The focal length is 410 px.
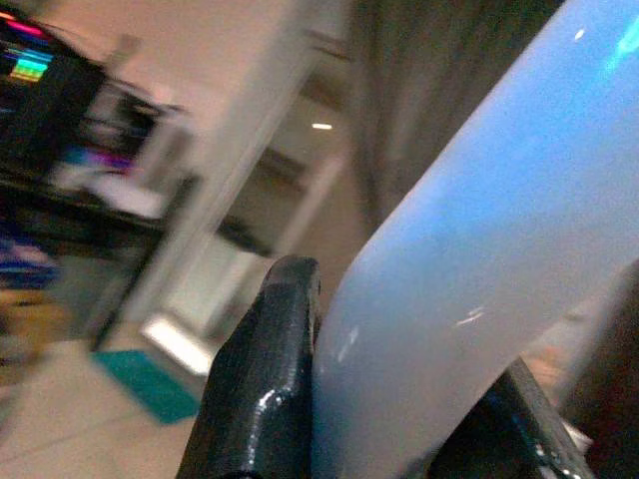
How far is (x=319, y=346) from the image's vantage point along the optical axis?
0.062 meters

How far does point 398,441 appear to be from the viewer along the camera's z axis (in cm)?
5.7

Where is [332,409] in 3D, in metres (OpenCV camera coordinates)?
(0.002, 0.025, 0.058)

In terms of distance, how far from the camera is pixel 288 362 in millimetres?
56

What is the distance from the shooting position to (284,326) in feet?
0.203

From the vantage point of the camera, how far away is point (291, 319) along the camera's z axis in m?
0.064

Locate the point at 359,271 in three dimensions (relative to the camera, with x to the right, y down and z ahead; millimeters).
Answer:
(6, 6, 61)

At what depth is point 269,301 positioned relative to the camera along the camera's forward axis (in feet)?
0.223

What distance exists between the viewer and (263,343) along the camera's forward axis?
0.059 meters

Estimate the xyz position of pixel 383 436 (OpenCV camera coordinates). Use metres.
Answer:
(0.009, 0.028, 0.057)

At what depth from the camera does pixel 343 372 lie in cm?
5.8

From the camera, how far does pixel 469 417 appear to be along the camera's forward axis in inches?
2.43
